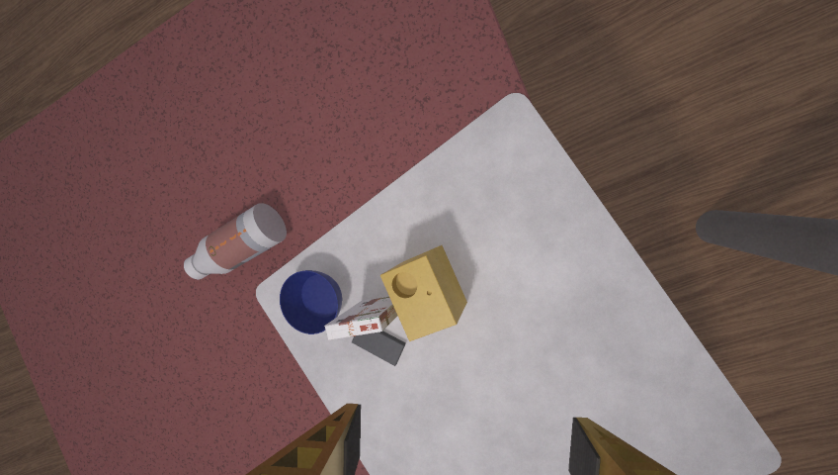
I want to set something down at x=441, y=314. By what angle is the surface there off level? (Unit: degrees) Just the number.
0

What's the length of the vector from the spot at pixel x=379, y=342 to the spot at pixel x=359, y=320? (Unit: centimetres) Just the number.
9.8

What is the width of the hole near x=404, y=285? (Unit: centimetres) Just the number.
2.4

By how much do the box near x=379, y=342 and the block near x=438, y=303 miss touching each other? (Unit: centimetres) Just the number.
4.1

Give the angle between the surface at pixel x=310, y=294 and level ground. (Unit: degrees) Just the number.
0

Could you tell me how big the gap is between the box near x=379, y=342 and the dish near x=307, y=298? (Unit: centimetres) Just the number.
2.6

